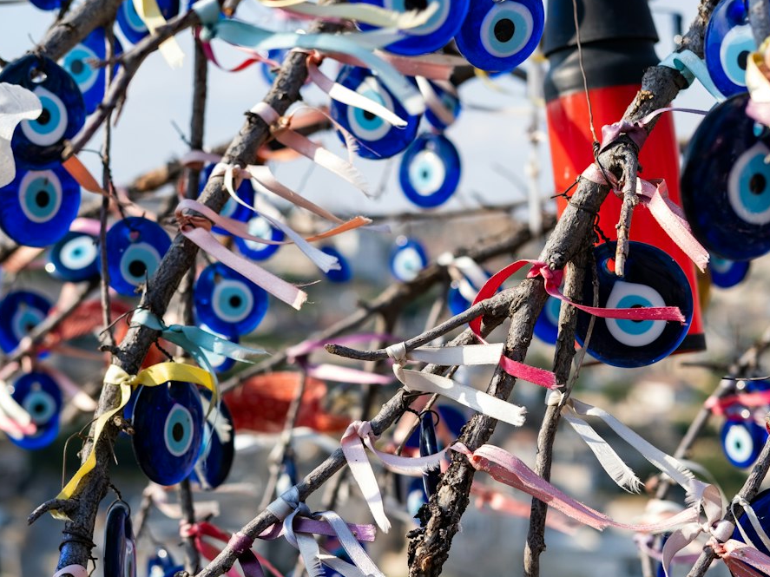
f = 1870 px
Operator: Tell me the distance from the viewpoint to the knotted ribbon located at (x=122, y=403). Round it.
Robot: The depth at the knotted ribbon located at (x=122, y=403) is 42 inches.
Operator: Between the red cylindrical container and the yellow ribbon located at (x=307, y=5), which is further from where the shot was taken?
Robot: Ranking the yellow ribbon located at (x=307, y=5) and the red cylindrical container by depth, the farther comes out as the red cylindrical container.
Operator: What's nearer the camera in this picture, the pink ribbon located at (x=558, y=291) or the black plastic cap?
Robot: When the pink ribbon located at (x=558, y=291) and the black plastic cap are compared by distance to the camera, the closer is the pink ribbon.
